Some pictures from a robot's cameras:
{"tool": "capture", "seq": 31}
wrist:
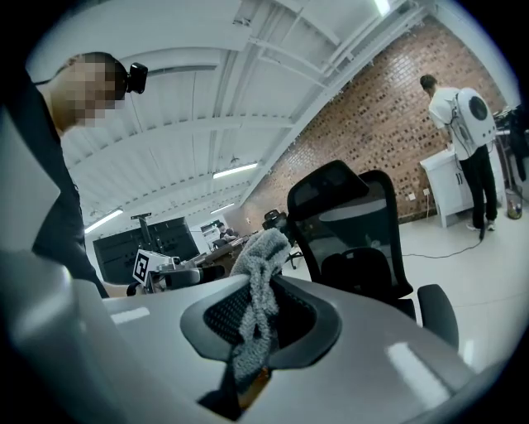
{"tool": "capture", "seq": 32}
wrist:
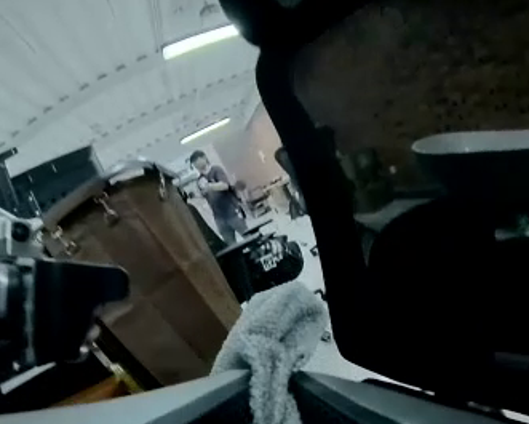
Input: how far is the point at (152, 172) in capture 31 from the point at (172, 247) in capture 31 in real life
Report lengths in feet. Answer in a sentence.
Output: I get 5.8 feet.
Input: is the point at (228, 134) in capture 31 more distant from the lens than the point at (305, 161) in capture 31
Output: No
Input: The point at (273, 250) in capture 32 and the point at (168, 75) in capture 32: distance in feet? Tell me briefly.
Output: Best guess: 10.5 feet.
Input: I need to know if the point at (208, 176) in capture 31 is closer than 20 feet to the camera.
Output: Yes
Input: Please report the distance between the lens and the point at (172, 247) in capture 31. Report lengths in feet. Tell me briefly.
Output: Approximately 4.1 feet.
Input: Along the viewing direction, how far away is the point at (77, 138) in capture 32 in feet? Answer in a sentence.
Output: That's 10.6 feet.
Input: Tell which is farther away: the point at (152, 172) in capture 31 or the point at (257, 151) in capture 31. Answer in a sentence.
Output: The point at (257, 151) in capture 31 is the farther one.
